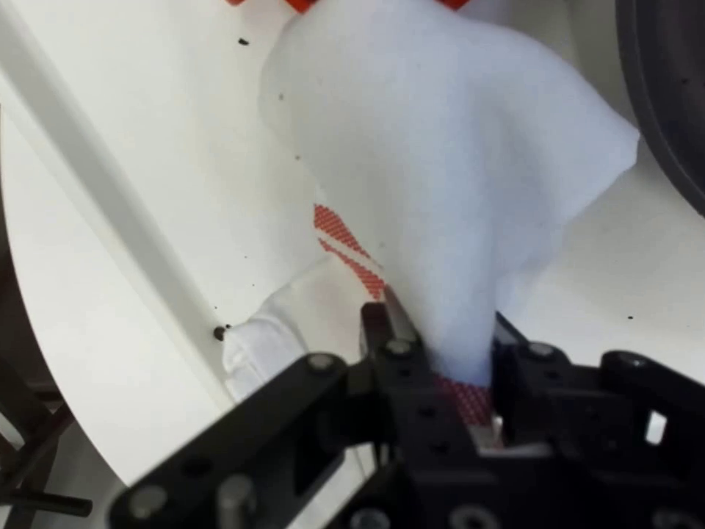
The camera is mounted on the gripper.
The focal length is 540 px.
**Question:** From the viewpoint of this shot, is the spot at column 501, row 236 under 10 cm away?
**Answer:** no

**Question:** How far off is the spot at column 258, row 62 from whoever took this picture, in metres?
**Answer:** 0.271 m

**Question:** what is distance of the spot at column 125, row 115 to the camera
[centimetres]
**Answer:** 28.9 cm

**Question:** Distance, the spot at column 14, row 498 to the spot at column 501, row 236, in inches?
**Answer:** 48.1 in

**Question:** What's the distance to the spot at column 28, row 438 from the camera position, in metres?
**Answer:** 1.093 m

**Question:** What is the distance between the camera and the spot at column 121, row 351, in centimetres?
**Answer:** 39.4 cm

